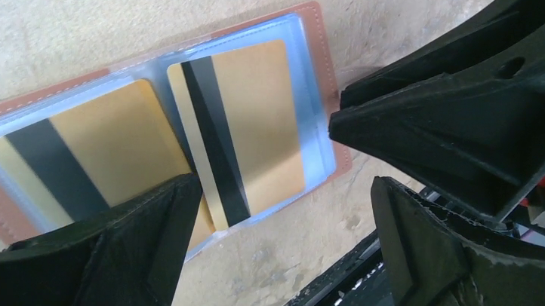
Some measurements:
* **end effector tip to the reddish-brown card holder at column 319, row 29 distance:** 9 centimeters
